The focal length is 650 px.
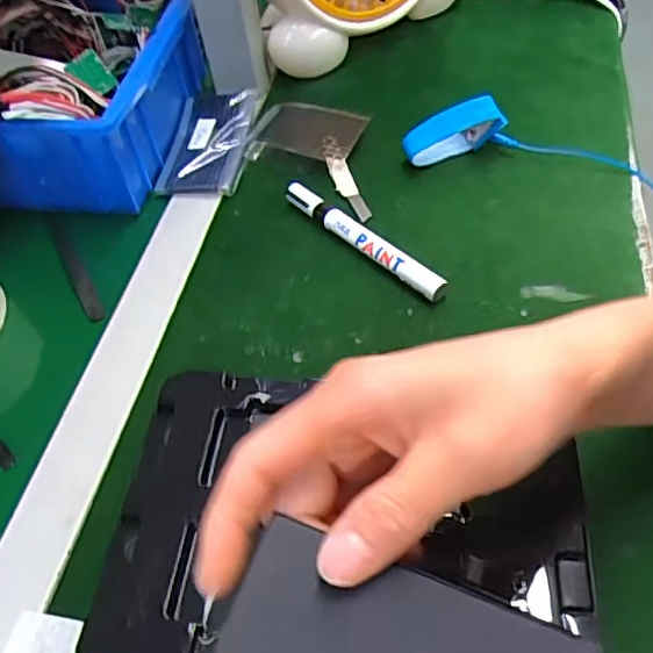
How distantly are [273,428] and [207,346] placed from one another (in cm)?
19.9

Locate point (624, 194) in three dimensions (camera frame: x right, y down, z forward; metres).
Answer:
(0.206, -0.091, 0.447)

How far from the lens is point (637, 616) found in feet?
0.94

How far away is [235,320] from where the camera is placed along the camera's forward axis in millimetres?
414

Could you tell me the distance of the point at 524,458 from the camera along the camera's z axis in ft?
0.69

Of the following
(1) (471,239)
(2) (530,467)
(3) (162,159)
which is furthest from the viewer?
(3) (162,159)

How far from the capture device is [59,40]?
1.700 feet

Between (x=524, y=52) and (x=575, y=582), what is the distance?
46.1 cm

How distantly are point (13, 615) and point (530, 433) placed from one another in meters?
0.26

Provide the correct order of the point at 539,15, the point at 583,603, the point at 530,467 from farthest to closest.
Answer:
the point at 539,15
the point at 583,603
the point at 530,467

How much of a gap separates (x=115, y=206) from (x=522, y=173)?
30.0 cm

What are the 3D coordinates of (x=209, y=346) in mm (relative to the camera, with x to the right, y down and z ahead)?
(-73, 13, 403)

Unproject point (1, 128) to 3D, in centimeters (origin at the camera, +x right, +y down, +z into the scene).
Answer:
(-21.4, -13.1, 42.6)

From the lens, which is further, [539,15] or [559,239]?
[539,15]

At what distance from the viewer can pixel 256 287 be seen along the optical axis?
1.423ft

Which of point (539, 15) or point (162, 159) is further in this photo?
point (539, 15)

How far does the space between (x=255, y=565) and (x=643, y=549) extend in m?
0.20

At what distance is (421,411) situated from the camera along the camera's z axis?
0.676 ft

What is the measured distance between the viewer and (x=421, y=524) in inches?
7.89

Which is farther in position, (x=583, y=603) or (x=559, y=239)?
(x=559, y=239)

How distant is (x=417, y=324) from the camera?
40.1 cm

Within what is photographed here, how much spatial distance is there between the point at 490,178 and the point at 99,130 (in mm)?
274

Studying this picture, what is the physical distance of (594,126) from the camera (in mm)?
487
